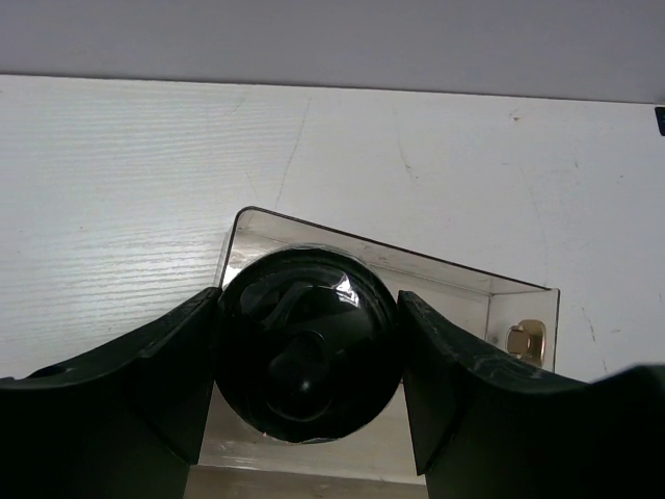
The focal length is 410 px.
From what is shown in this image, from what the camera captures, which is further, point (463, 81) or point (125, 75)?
point (463, 81)

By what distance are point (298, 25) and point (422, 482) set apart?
1.061 ft

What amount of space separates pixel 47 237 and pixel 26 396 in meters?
0.232

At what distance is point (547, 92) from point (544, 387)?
15.94 inches

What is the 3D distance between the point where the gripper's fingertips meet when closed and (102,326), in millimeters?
164

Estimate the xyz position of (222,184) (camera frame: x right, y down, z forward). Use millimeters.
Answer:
(-70, -48, 281)

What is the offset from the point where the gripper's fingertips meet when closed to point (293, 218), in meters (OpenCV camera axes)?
(-0.017, -0.041, 0.137)

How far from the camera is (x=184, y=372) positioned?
0.349 ft

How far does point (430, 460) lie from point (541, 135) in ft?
1.240

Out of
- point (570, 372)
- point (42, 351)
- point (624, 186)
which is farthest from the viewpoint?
point (624, 186)

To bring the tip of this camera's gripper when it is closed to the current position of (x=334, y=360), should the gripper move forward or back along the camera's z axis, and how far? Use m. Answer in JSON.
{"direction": "back", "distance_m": 0.032}

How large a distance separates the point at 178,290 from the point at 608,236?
40.2 cm

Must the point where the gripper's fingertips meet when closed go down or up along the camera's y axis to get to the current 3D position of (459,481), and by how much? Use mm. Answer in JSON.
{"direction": "down", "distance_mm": 29}

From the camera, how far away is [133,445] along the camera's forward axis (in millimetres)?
79

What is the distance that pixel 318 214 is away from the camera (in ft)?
0.990

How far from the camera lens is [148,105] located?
10.68 inches

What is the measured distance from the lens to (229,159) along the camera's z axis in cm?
28.5

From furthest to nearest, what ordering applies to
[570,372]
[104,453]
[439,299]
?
[570,372] → [439,299] → [104,453]

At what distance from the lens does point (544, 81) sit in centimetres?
35.9

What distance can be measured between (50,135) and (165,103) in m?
0.073

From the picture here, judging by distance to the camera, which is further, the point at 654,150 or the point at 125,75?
the point at 654,150

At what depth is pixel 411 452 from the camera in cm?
30.0

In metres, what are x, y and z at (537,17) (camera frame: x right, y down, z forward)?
(0.140, -0.155, 0.265)

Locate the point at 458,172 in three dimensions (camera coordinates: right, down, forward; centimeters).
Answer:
(11.5, -7.0, 35.0)

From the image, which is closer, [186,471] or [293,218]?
[186,471]

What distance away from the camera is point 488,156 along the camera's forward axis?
363 mm

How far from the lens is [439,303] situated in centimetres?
32.7
